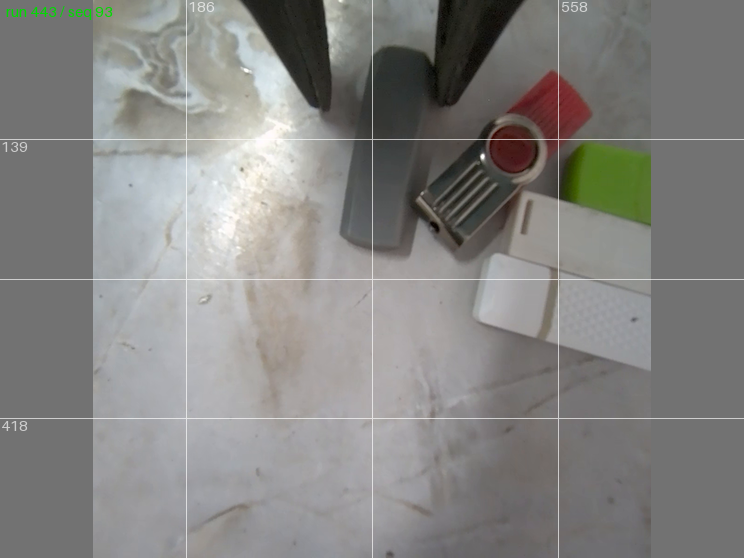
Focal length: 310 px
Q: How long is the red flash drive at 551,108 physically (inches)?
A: About 2.0 in
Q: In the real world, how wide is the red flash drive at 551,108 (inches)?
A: About 0.6 in
